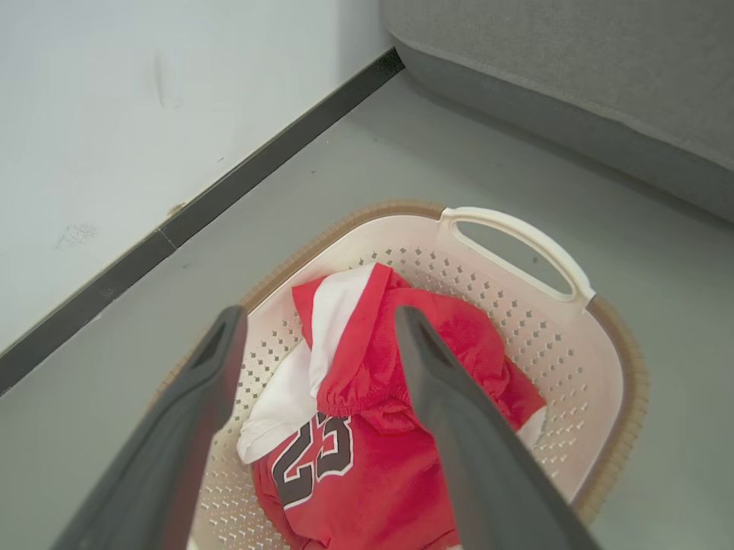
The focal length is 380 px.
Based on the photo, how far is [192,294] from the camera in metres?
0.463

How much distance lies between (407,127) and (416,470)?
1.533 ft

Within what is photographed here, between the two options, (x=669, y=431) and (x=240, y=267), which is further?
(x=240, y=267)

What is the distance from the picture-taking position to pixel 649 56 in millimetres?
313

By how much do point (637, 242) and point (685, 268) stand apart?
51 millimetres

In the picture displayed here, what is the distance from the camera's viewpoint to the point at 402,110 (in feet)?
1.944

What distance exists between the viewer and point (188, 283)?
0.472 m

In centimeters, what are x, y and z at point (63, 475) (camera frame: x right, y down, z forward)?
(-32.7, 21.9, 36.8)

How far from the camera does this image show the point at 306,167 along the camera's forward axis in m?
0.553

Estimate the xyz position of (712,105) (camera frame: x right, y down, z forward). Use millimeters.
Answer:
(275, -136, 308)

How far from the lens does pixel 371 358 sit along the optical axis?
0.287m

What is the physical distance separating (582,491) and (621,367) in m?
0.072

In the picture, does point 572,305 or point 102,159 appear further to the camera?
point 102,159

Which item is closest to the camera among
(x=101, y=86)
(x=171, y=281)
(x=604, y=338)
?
(x=604, y=338)

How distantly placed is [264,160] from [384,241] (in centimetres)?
29.9

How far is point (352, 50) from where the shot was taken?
53.4cm

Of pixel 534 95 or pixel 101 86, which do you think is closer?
pixel 101 86

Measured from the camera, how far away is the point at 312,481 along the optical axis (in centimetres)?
27.7

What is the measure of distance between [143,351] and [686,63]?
0.596 metres

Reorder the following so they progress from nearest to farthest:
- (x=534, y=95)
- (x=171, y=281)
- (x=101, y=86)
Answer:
(x=101, y=86) → (x=534, y=95) → (x=171, y=281)

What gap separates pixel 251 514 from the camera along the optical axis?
291 mm

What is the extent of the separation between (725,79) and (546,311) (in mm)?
228

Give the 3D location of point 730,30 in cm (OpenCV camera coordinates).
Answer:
(25.8, -17.3, 26.7)
